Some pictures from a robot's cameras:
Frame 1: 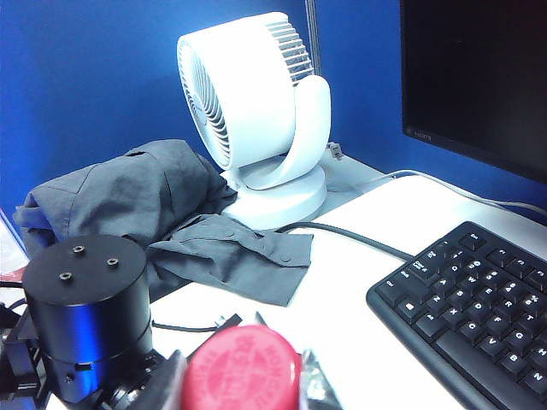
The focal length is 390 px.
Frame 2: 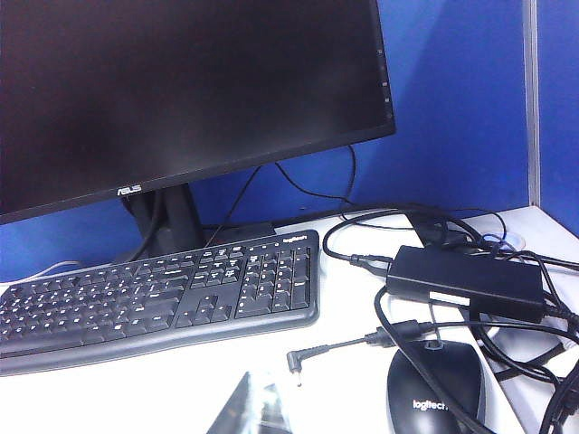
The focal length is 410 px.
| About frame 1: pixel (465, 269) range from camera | 374 mm |
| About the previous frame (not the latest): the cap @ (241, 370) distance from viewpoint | 91 mm |
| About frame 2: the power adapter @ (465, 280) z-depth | 376 mm |
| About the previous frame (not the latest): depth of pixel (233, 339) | 98 mm |
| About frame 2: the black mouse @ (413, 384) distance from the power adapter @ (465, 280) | 142 mm |
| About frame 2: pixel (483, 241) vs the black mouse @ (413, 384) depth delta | 272 mm |
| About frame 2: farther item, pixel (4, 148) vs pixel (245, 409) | pixel (4, 148) |
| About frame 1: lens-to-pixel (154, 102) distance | 630 mm |
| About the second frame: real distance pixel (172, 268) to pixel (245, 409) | 457 mm |
